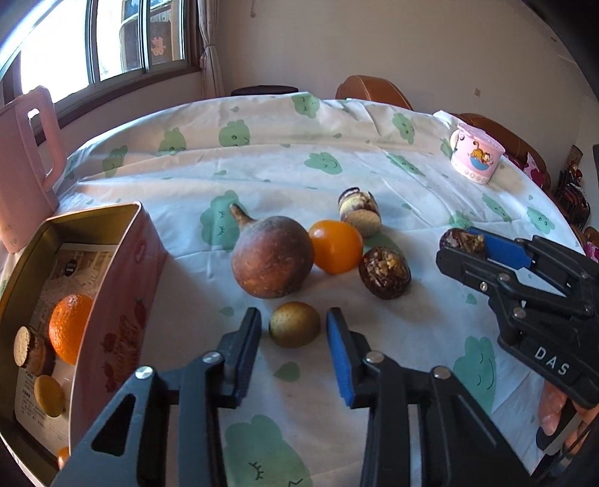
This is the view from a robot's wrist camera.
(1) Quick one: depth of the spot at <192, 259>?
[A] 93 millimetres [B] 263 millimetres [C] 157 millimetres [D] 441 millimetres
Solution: [C]
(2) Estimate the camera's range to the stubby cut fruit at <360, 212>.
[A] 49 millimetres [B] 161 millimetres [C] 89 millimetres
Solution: [B]
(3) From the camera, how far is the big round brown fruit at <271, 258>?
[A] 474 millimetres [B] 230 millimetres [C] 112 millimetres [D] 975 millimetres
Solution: [C]
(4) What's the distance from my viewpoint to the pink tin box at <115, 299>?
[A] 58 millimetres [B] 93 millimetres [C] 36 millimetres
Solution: [B]
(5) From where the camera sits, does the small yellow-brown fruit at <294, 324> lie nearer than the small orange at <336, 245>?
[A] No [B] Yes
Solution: [B]
